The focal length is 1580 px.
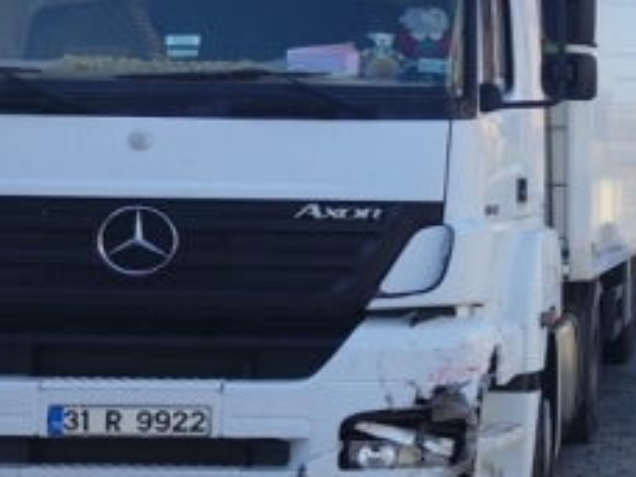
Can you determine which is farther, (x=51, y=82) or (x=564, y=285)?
(x=564, y=285)

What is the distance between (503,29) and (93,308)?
6.70ft

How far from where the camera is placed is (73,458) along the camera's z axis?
571 cm

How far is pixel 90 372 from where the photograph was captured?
574cm

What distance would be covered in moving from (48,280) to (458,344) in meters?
1.47

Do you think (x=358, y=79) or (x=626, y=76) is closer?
(x=358, y=79)

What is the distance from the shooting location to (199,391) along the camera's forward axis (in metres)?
5.60

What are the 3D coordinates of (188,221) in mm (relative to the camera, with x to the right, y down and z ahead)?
(-455, -60, 5625)

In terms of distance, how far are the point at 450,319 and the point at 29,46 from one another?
183 cm

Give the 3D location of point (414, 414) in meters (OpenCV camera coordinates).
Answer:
(0.34, 0.63, 5.64)

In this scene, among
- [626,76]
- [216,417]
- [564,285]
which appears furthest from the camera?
[626,76]

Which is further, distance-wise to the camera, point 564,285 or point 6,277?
point 564,285

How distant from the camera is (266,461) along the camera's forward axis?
5679 mm

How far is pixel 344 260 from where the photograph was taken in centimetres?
561

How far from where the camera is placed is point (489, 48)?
6123 millimetres

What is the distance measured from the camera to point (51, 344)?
226 inches

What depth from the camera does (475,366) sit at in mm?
5649

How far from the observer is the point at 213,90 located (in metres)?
5.68

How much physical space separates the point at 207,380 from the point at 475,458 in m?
1.03

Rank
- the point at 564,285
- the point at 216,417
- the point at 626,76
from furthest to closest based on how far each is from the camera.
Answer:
the point at 626,76 → the point at 564,285 → the point at 216,417

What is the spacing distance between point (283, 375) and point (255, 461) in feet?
1.06

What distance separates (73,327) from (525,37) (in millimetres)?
2397

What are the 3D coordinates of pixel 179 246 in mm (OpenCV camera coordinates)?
(-484, 28, 5622)
